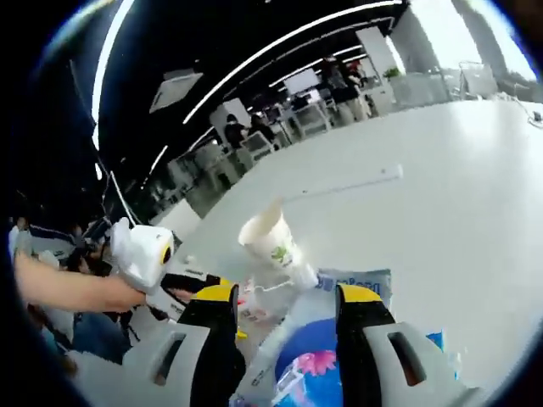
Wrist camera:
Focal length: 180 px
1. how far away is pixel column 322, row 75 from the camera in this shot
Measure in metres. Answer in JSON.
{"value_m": 2.006}
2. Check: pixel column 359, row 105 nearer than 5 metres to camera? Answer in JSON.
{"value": true}
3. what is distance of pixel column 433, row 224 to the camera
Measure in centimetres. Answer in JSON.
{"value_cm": 17.6}
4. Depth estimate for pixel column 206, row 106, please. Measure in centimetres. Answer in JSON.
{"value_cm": 444.5}
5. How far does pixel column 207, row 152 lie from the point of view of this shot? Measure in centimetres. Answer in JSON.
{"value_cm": 471.2}
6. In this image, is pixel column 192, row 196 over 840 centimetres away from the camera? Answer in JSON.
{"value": false}
